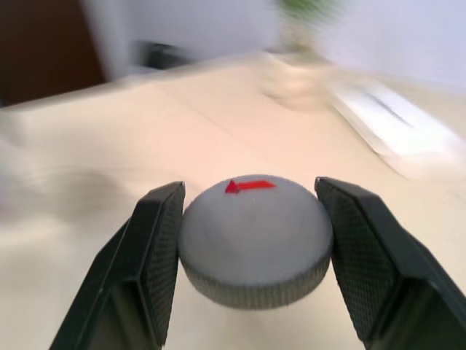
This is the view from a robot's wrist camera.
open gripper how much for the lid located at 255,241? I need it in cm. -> approximately 4.3 centimeters
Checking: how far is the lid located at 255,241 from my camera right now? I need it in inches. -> approximately 3.1 inches
